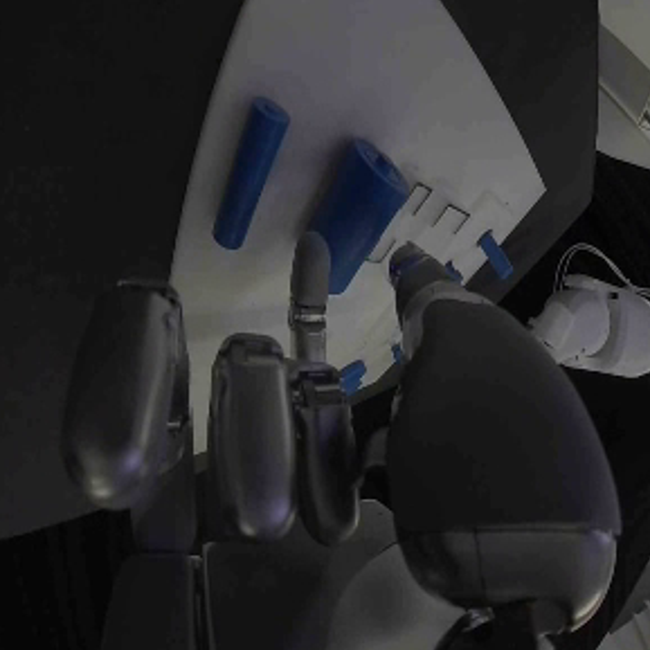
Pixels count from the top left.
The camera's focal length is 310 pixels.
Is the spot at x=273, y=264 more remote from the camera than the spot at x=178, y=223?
yes

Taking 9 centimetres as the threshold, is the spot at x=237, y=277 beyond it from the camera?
yes

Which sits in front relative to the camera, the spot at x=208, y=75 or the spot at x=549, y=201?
The spot at x=208, y=75, by the look of it.

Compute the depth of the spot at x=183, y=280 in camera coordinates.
Roughly 14 centimetres.

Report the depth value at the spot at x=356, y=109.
Estimated at 12 centimetres.

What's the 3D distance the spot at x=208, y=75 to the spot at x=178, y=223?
Roughly 5 centimetres.

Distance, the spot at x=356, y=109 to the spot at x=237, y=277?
Somewhere around 9 centimetres.

